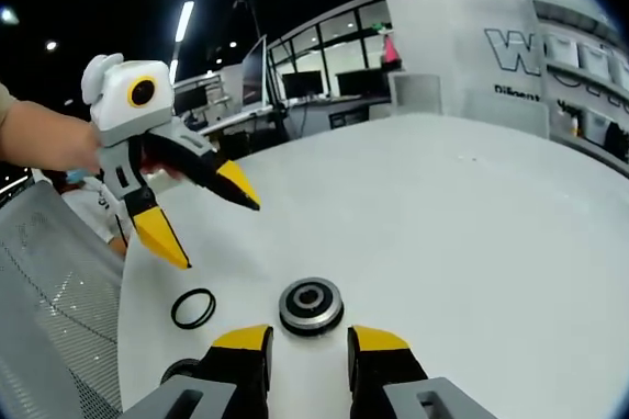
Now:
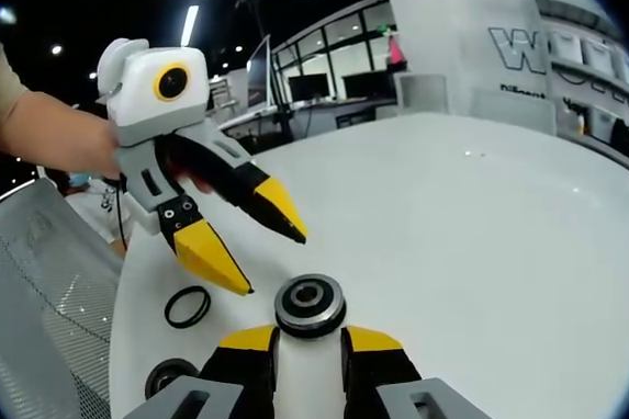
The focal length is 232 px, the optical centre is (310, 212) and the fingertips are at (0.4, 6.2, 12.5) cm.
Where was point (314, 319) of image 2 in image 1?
[316, 320]
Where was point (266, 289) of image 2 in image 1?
[268, 289]
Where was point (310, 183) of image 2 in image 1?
[304, 185]
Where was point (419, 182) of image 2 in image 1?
[411, 185]
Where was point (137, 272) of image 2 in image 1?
[138, 271]
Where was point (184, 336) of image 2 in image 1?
[192, 337]
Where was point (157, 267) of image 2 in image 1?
[156, 265]
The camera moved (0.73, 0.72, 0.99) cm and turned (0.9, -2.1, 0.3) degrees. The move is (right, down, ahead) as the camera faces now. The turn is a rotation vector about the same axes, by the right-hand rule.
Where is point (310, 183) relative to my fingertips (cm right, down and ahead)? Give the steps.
In image 1: (304, 185)
Lens distortion: small
Corrected for the turn = (304, 185) rotated by (-0.9, 2.1, -0.3) degrees = (312, 189)
Parallax in y = 189 - 183 = 6 px, too small to triangulate
Depth by eye ~ 34.0 cm
Right of the camera = (x - centre x) * depth / focal length = (310 - 310) * 34.0 / 232 = 0.0 cm
Down from the camera = (y - centre y) * depth / focal length = (183 - 212) * 34.0 / 232 = -4.2 cm
Offset = (right, down, depth) - fingertips = (0.0, -4.2, 34.0) - (0.4, 6.2, 12.5) = (-0.4, -10.4, 21.5) cm
Between the fingers? no
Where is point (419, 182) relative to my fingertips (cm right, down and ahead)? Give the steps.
In image 1: (411, 185)
Lens distortion: small
Corrected for the turn = (411, 185) rotated by (-0.9, 2.1, -0.3) degrees = (421, 188)
Parallax in y = 188 - 182 = 6 px, too small to triangulate
Depth by eye ~ 28.2 cm
Right of the camera ~ 14.5 cm
Down from the camera ~ -3.9 cm
Offset = (right, down, depth) - fingertips = (14.5, -3.9, 28.2) - (0.4, 6.2, 12.5) = (14.1, -10.1, 15.7) cm
Between the fingers? no
